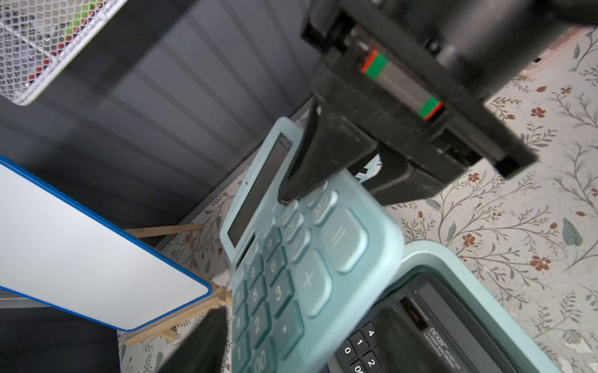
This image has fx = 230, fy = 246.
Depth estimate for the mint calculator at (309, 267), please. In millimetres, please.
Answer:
I'd estimate 95 mm.
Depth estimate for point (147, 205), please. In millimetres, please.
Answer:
I'd estimate 544 mm.
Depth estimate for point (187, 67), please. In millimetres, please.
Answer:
I'd estimate 400 mm.
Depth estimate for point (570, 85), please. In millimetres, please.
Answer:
I'd estimate 339 mm.
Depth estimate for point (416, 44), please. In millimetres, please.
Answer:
I'd estimate 66 mm.
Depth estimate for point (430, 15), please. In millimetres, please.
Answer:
I'd estimate 68 mm.
